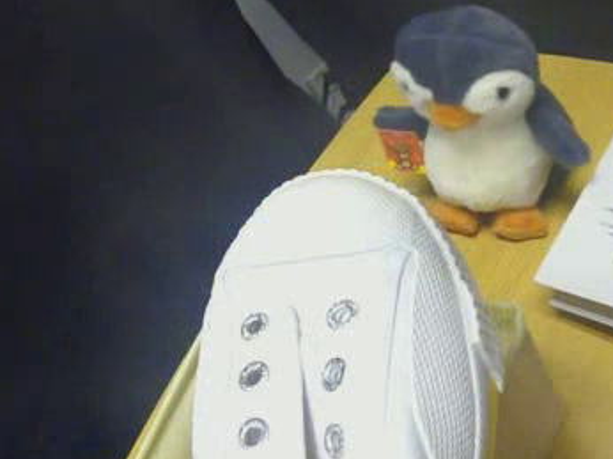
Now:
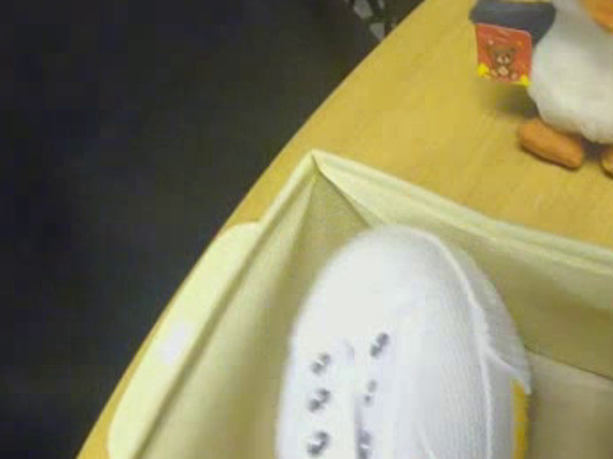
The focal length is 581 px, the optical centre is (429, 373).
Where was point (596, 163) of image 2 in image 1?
[488, 228]
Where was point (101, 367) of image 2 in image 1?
[128, 434]
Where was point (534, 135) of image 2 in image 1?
[435, 212]
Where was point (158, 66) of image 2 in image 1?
[156, 169]
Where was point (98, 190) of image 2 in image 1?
[115, 278]
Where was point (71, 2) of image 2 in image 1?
[75, 116]
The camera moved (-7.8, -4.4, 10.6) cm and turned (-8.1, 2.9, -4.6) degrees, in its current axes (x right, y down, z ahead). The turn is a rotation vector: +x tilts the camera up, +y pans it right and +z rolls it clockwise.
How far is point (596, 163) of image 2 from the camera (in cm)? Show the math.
Same point in image 1: (488, 228)
Lens distortion: too large to triangulate
Depth by eye ≈ 38.9 cm
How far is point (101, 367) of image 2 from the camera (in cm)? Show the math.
Same point in image 1: (128, 434)
Lens distortion: too large to triangulate
Depth by eye ≈ 89.8 cm
